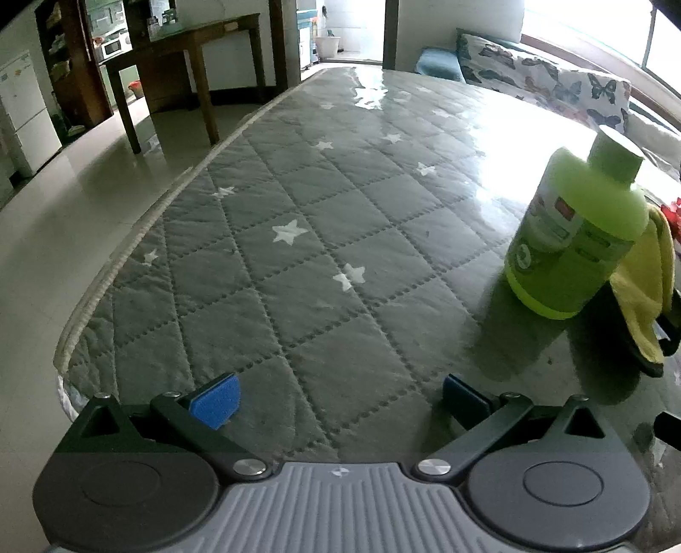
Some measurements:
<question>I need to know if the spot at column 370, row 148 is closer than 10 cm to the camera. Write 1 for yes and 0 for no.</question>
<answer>0</answer>
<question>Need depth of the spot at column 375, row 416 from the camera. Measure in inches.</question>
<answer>5.7 in</answer>
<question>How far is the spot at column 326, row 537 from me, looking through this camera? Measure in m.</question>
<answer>0.040 m</answer>
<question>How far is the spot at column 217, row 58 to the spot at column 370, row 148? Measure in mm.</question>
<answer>2395 mm</answer>
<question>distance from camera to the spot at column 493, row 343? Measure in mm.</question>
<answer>167 mm</answer>
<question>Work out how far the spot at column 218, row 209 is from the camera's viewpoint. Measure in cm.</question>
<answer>23.7 cm</answer>
